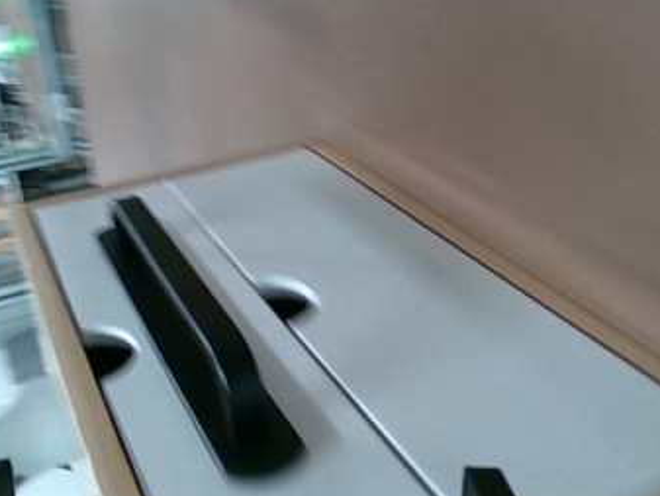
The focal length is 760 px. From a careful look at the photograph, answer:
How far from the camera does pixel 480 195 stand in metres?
0.358

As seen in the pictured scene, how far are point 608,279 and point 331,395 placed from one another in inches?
4.54

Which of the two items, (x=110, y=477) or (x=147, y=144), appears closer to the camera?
(x=110, y=477)

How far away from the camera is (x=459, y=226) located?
1.245 feet

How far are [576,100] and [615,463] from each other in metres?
0.129

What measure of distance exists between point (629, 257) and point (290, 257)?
5.84 inches

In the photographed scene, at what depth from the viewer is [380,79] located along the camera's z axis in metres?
0.414

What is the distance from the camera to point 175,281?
0.941 feet

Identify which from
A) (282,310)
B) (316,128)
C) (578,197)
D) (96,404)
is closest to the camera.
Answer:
(96,404)

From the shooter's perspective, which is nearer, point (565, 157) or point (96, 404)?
point (96, 404)

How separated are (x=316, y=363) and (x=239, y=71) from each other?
1.253 feet

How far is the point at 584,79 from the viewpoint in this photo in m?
0.277

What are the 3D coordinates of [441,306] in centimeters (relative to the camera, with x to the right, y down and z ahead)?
(4.6, 2.4, 31.7)

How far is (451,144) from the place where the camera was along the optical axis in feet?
1.213

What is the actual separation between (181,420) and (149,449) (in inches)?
0.62

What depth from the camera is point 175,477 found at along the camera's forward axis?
23.7cm

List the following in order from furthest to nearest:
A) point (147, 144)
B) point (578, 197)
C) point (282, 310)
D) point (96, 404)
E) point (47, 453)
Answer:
point (147, 144) → point (47, 453) → point (282, 310) → point (578, 197) → point (96, 404)

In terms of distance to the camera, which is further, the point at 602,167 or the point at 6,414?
the point at 6,414

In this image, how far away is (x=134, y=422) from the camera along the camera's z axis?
26.1 centimetres

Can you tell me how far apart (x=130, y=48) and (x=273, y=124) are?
44.9 centimetres

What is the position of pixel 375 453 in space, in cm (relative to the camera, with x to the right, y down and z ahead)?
(1.4, 6.4, 24.3)

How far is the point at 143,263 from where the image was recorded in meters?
0.342

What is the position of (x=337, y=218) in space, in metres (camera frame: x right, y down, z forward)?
(0.004, -0.016, 0.395)
